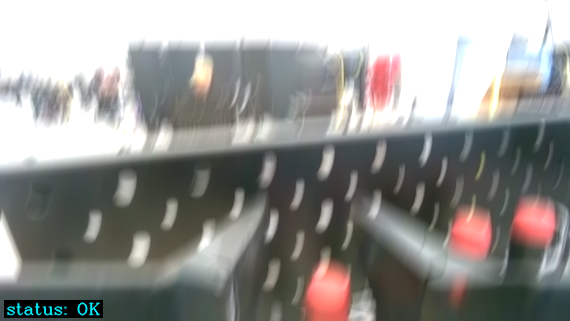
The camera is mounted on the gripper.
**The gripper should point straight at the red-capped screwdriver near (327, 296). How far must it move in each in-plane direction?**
Shift 0.1 inches to the right and 0.5 inches down.

